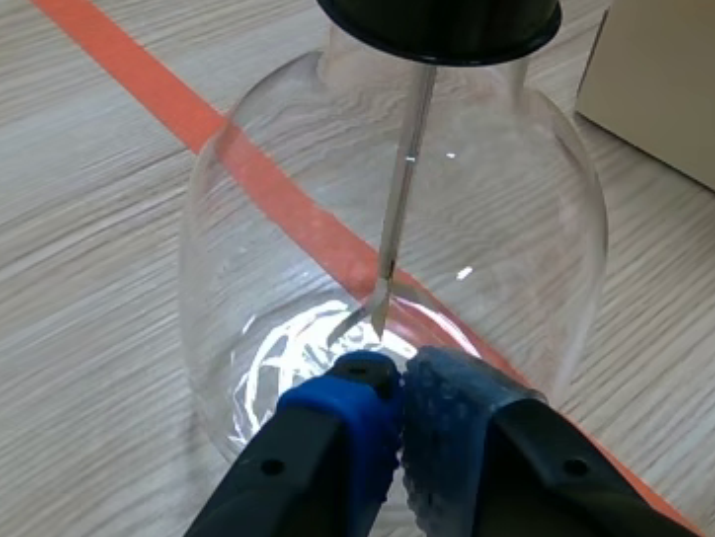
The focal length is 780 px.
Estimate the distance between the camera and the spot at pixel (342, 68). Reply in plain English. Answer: About 12.7 centimetres from the camera.
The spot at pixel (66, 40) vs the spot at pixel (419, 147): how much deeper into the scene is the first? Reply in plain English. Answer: 18.6 centimetres, approximately.
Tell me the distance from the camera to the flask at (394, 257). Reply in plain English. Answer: Its depth is about 13.0 centimetres.
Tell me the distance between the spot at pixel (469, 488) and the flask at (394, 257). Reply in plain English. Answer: The distance is about 4.2 centimetres.
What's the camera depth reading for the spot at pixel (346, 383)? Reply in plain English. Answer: Around 11.0 centimetres.
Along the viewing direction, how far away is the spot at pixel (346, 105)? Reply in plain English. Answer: It's about 13.0 centimetres away.
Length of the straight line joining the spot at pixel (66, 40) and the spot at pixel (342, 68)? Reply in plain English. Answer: Straight line: 22.5 centimetres.
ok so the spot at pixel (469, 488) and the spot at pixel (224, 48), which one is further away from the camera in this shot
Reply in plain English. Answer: That's the spot at pixel (224, 48).
